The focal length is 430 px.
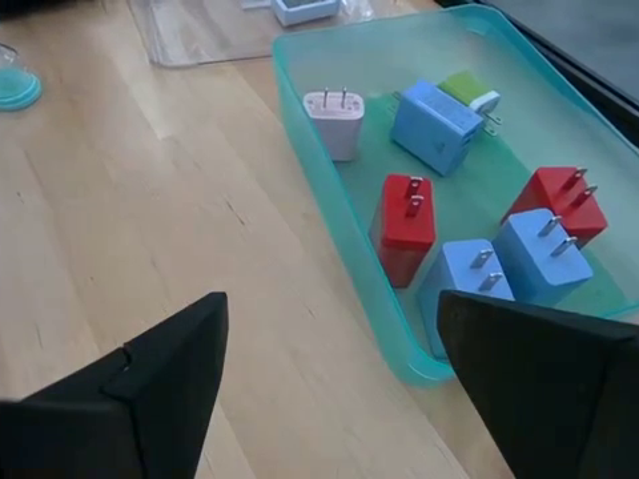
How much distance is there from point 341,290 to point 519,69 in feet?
0.730

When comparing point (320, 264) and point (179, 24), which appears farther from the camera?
point (179, 24)

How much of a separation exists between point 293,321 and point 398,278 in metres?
0.069

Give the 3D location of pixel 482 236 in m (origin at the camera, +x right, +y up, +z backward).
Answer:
(0.115, 0.002, -0.311)

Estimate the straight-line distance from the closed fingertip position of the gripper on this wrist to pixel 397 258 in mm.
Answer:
145

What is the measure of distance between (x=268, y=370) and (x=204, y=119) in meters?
0.216

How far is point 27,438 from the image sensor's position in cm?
3.9

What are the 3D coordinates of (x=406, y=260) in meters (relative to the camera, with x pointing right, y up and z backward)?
(0.049, -0.012, -0.250)

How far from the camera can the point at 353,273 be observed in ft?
0.923

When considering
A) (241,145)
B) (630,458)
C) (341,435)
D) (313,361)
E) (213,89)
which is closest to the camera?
(630,458)

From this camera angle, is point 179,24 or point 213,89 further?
point 179,24

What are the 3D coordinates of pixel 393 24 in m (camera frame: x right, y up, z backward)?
(0.056, 0.165, -0.332)

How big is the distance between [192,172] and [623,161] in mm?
295

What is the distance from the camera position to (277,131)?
0.354 meters

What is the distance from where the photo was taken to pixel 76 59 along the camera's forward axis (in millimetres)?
387

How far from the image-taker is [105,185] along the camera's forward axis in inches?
12.25

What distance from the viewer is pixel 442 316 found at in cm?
10.7

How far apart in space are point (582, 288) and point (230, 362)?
23.2cm

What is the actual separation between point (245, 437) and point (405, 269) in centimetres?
12.9

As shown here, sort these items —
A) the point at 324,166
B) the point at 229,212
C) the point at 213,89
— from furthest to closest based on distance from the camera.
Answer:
the point at 213,89 → the point at 229,212 → the point at 324,166

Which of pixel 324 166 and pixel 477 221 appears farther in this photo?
pixel 477 221

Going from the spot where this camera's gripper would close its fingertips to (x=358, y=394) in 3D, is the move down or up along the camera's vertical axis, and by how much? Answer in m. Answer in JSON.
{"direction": "down", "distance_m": 0.069}

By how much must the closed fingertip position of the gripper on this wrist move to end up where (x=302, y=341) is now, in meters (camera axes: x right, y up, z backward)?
(-0.015, -0.043, -0.150)

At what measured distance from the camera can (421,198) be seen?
0.787 feet

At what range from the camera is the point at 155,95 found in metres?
0.368

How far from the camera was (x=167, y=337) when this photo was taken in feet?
0.253

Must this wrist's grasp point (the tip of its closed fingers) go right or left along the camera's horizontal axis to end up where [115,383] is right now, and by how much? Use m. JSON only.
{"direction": "left", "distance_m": 0.034}
